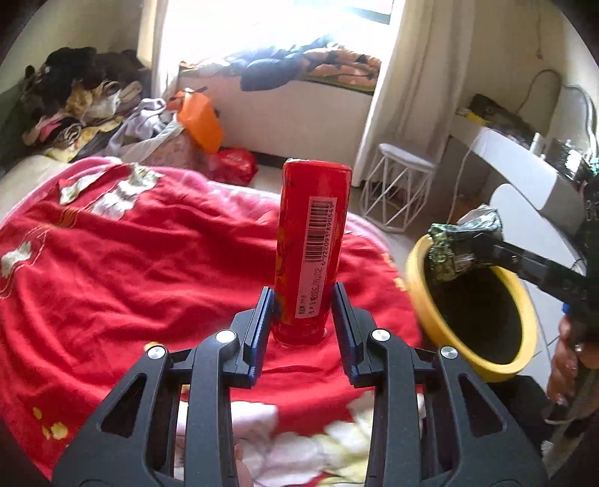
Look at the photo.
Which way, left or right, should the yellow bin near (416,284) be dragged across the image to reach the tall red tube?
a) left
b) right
a) left
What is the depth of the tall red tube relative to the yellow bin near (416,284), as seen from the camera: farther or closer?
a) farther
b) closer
b) closer
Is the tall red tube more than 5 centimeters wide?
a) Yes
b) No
b) No
